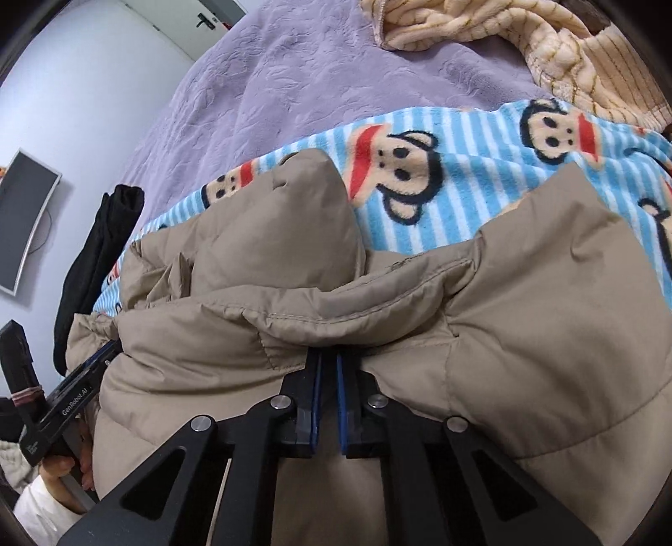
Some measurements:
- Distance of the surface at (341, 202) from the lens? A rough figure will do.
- The depth is 132 mm.
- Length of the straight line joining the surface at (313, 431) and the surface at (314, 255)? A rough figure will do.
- roughly 74 mm
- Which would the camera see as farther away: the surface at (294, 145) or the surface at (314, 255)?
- The surface at (294, 145) is further.
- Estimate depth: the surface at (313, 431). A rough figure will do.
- About 70 mm.
